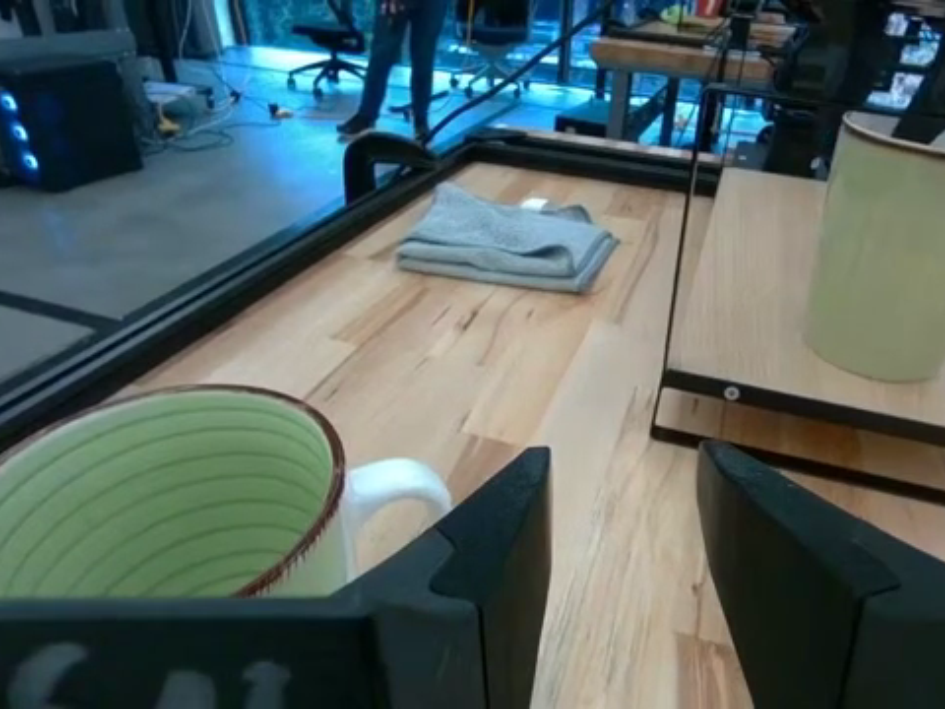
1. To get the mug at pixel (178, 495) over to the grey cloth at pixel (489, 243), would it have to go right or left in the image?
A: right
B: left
A
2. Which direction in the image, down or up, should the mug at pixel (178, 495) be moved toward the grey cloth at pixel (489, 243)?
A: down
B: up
B
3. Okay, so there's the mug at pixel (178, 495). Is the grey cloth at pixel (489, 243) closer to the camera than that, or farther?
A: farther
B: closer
A
